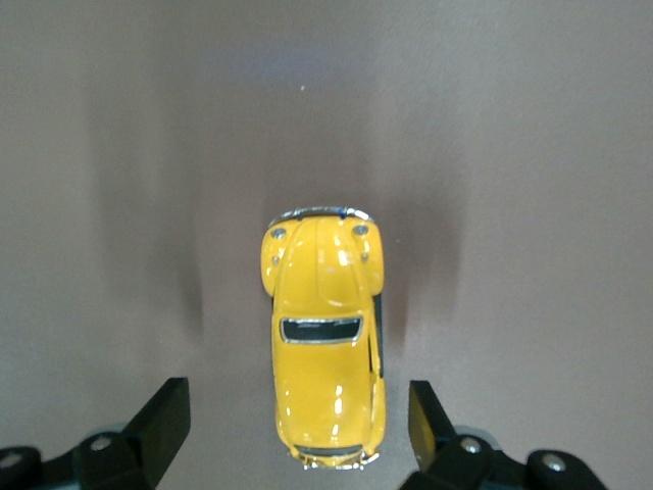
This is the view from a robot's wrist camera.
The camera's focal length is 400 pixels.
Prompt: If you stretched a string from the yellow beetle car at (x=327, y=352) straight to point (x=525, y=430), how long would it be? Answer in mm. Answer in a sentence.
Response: That's roughly 108 mm.

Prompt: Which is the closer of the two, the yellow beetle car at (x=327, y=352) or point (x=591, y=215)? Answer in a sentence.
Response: The yellow beetle car at (x=327, y=352) sits closer.

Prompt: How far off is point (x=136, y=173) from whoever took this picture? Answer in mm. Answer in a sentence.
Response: It's 165 mm away.

